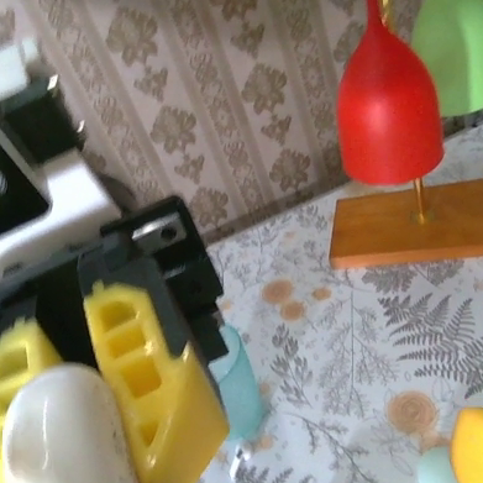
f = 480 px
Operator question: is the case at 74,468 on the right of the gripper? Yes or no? no
